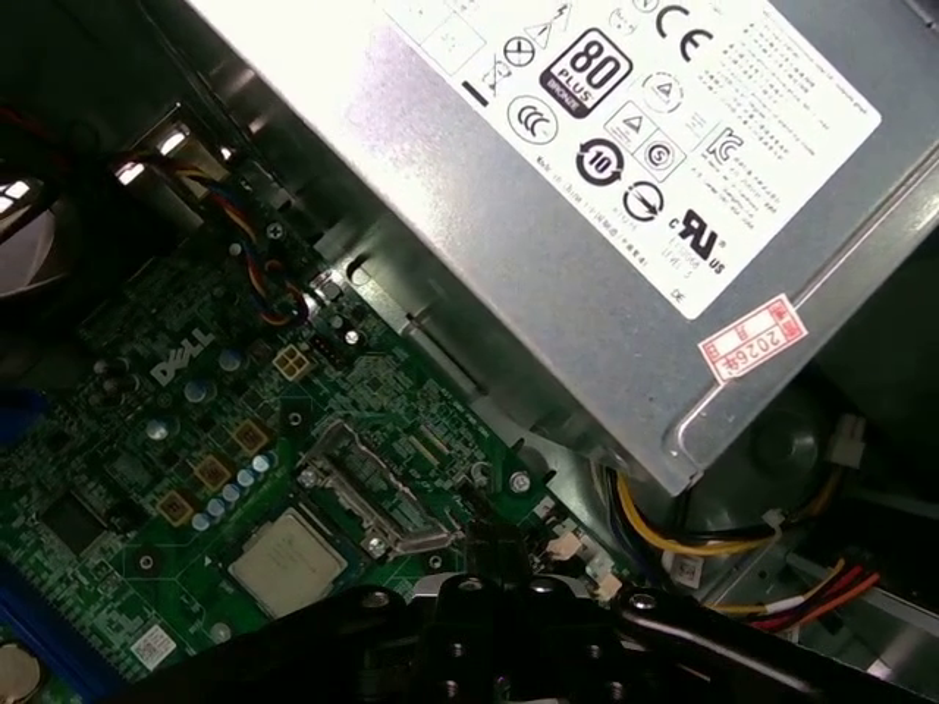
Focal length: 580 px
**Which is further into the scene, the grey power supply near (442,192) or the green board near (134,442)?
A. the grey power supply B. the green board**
B

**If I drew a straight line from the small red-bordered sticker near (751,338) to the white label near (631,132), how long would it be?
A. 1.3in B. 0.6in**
A

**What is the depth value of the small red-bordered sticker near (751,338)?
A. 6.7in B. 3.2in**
B

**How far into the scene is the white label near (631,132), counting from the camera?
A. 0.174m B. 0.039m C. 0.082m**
C

